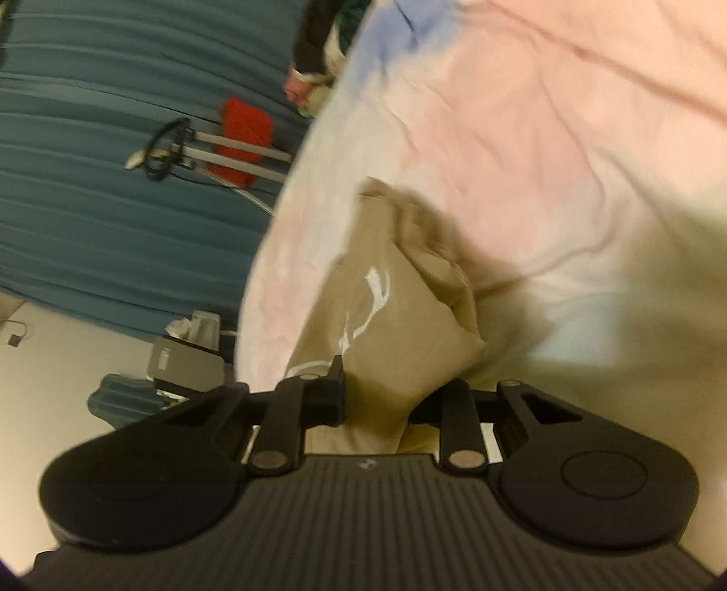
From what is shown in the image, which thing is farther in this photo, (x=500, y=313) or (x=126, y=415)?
(x=126, y=415)

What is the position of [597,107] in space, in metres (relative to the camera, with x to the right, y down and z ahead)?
(0.118, -0.091, 0.127)

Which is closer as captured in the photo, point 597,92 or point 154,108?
point 597,92

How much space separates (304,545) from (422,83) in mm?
338

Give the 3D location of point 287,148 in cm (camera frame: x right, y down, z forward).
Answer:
(-33.9, -55.7, 128.6)

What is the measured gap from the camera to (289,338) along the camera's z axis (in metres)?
0.43

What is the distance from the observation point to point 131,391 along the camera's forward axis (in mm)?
1533

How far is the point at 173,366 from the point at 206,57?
141.4 cm

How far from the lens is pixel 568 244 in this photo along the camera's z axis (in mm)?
138

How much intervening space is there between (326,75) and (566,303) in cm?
120.5

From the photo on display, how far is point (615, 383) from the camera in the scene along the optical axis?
0.342 ft

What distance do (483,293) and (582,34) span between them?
17.8 centimetres

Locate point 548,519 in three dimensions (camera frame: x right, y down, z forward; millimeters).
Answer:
(29, 38, 39)

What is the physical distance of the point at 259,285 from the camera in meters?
0.60

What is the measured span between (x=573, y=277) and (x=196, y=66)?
1694mm

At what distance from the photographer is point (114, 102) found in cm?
108.3

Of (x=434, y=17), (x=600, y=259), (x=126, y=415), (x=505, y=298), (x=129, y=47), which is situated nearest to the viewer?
(x=600, y=259)

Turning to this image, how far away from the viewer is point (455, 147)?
22.5cm

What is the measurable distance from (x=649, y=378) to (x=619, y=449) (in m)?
0.07

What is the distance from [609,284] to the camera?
116mm

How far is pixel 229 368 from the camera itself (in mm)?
1526

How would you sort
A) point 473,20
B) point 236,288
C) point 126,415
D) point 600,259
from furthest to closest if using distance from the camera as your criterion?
1. point 236,288
2. point 126,415
3. point 473,20
4. point 600,259

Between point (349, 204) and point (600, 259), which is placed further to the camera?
point (349, 204)
